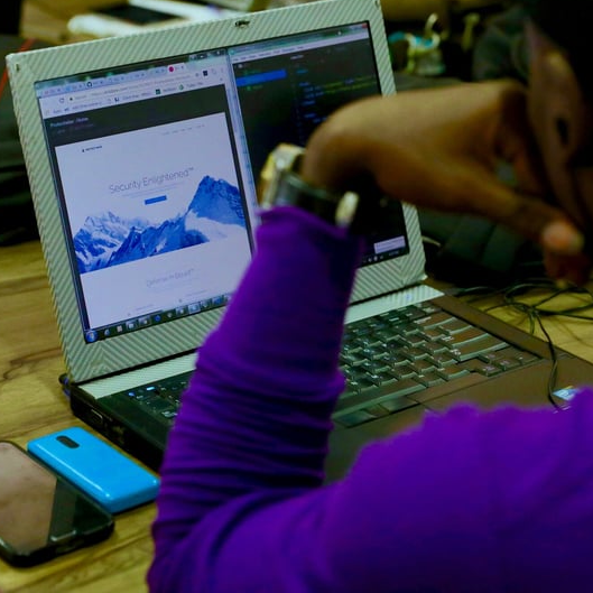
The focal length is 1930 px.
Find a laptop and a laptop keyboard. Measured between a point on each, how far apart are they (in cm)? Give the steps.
Laptop: pixel (195, 222), depth ≈ 136.8 cm
Laptop keyboard: pixel (388, 363), depth ≈ 135.2 cm
Difference in the image plane ≈ 16.8 cm
Depth difference = 136.8 - 135.2 = 1.6 cm
Straight-line distance = √(difference in the image plane² + depth difference²) = √(16.8² + 1.6²) = 16.9 cm
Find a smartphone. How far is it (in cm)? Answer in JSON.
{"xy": [14, 503], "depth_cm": 119.5}
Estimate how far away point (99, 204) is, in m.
1.329
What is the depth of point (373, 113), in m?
1.126
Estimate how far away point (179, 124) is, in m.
1.363
